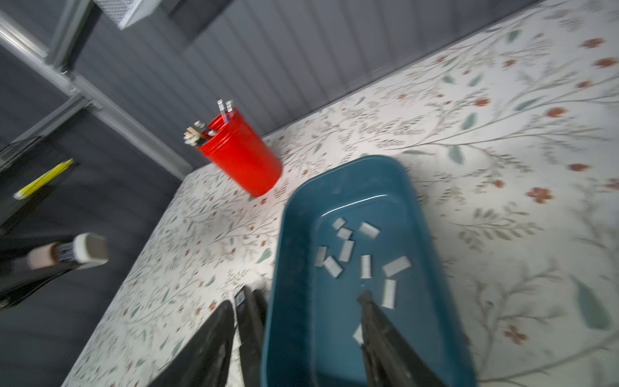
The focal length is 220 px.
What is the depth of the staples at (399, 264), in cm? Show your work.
Actual size: about 2.7 cm
Edges: (385, 272), (408, 260)
Size in pixels = sqrt((408 - 385)^2 + (272 - 260)^2) = 26 px
Depth = focal length * actual size / size in pixels = 220 * 2.7 / 26 = 22.8 cm
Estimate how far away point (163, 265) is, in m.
0.56
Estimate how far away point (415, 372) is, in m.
0.06
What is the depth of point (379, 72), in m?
0.50
